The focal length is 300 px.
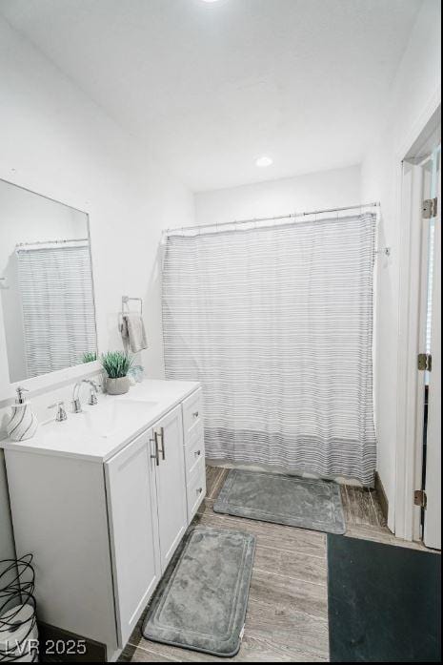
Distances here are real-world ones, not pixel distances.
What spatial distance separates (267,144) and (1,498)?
261cm

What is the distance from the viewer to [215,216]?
3.10 meters

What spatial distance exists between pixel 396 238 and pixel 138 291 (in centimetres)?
166

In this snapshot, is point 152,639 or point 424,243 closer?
point 152,639

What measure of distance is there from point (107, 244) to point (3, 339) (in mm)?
872

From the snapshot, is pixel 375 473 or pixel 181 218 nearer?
pixel 375 473

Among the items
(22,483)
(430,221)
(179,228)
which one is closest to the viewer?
(22,483)

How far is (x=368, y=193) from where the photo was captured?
232 cm

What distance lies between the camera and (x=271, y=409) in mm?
2299

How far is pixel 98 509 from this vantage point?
1.07m

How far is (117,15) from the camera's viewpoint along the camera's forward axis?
1207mm

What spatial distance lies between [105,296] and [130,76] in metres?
1.15

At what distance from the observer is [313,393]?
2.19 m

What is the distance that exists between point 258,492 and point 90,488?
1.42 metres

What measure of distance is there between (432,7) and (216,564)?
8.51 feet

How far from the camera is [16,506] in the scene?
120 centimetres

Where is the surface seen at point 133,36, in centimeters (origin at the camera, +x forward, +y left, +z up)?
(131, 39, 130)

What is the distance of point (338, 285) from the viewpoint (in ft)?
6.81

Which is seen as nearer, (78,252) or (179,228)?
(78,252)

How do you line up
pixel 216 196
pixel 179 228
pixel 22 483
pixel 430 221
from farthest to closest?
pixel 216 196
pixel 179 228
pixel 430 221
pixel 22 483

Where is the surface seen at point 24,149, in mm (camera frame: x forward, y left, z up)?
(1303, 865, 802)

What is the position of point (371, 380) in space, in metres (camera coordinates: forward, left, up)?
(2.06, -1.04, -0.33)

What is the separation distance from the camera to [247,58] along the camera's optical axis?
4.73 ft
